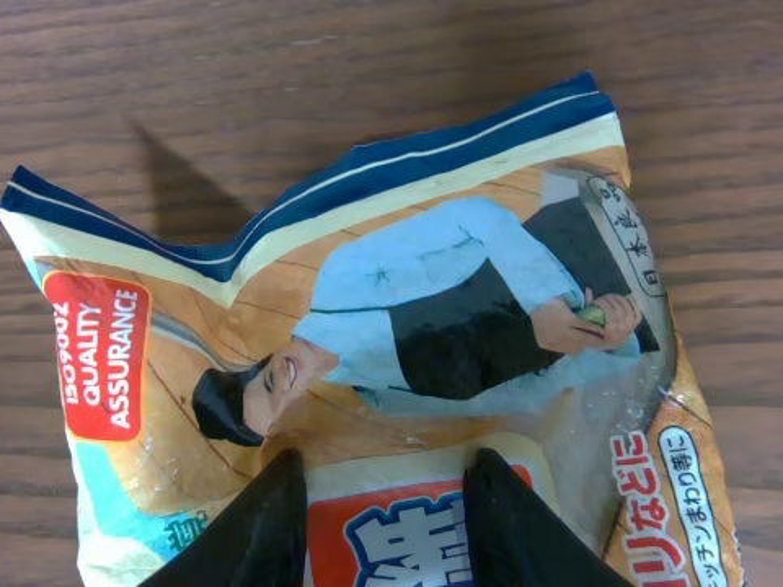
Operator: The distance from the gripper fingertips to the packet at [421, 320] is what? Tell me briefly.
Robot: Close to 3.0 centimeters.
